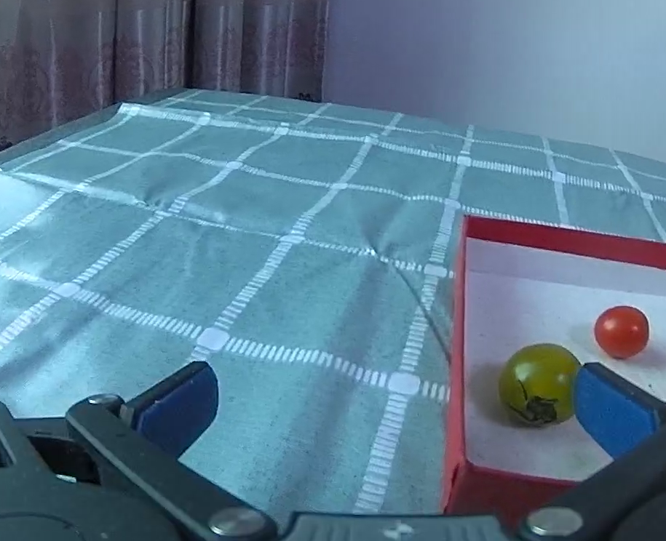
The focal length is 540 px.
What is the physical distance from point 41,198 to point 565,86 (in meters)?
1.05

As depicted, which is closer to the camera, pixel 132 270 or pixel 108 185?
pixel 132 270

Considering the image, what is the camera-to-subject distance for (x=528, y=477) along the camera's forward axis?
0.14 metres

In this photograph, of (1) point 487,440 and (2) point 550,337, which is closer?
(1) point 487,440

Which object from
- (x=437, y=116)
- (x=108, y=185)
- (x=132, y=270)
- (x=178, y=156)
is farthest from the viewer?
(x=437, y=116)

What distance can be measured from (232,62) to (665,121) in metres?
0.91

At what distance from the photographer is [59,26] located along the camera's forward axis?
0.76m

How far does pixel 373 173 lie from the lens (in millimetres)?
444

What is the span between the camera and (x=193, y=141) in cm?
49.5

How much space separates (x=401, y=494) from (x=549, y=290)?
0.560 feet

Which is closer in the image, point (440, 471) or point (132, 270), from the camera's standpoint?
point (440, 471)

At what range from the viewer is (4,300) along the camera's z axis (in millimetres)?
251

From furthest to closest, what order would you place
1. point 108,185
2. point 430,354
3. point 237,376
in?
point 108,185 > point 430,354 > point 237,376

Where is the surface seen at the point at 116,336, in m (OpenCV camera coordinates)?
(-0.102, 0.031, 0.240)

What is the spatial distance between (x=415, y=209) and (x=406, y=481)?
243mm

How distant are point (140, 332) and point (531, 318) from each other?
0.640ft

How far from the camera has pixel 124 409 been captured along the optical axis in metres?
0.10

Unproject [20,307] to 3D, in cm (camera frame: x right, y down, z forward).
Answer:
(-16.3, 2.1, 24.7)

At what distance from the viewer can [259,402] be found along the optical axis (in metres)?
0.21

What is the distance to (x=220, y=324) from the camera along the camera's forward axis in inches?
10.04

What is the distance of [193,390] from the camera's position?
0.404 ft

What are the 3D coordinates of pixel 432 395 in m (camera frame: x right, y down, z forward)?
(0.041, 0.053, 0.221)
